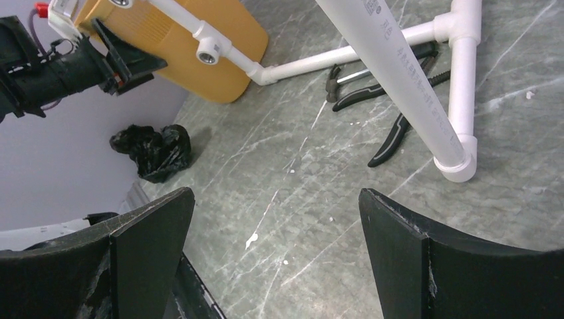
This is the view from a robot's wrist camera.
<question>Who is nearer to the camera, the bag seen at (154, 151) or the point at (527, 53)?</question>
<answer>The point at (527, 53)</answer>
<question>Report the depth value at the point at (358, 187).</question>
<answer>Approx. 39.0 centimetres</answer>
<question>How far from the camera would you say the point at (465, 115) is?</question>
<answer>Approx. 31.1 centimetres</answer>
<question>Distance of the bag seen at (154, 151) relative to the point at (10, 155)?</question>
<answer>Approx. 30.5 centimetres</answer>
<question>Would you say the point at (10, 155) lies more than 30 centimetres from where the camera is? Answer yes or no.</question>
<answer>Yes</answer>
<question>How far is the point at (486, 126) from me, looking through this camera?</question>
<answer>Approx. 31.8 centimetres</answer>
